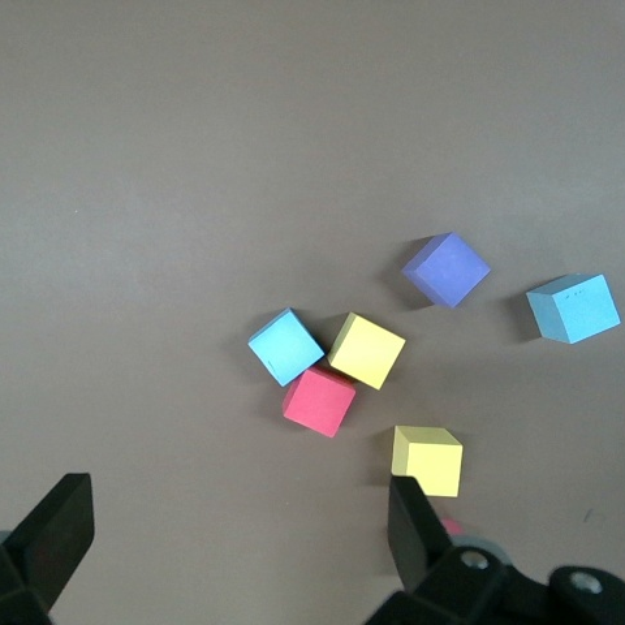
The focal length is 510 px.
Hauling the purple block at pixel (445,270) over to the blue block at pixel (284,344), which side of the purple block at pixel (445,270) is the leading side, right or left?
Left
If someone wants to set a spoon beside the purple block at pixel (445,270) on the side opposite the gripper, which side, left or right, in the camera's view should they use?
Right
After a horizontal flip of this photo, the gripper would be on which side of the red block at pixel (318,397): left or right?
Right
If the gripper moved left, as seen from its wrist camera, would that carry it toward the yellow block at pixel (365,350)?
No
